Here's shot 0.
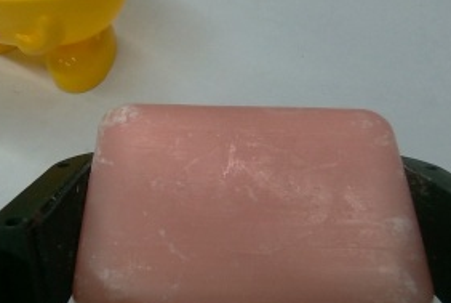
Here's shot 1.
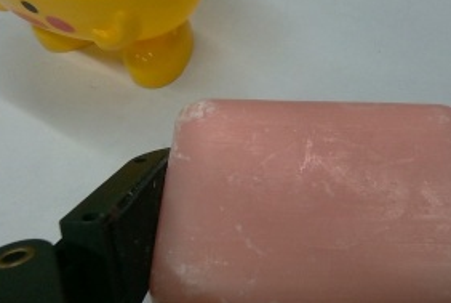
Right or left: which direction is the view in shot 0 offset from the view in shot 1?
right
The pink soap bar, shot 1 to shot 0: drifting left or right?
left
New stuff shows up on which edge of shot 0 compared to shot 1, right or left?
right
